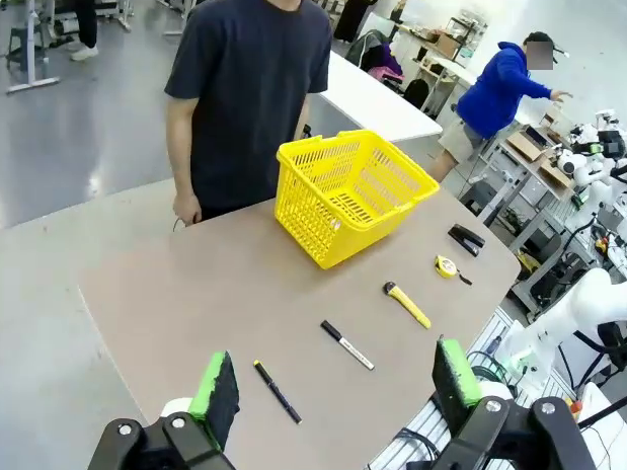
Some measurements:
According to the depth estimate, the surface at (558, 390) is 1.03 meters from the camera.
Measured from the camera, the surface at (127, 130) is 2.21 meters away.
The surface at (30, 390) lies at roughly 1.04 meters from the camera.
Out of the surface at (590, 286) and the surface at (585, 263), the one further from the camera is the surface at (585, 263).
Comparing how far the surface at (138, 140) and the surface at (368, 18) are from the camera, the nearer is the surface at (138, 140).
